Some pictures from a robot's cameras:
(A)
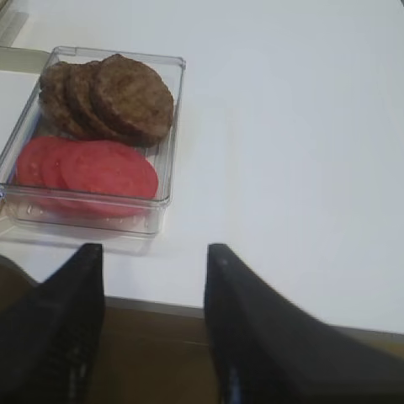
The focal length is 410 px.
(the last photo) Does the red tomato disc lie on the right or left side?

left

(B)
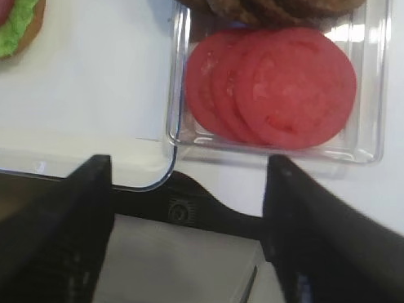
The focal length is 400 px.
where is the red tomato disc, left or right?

right

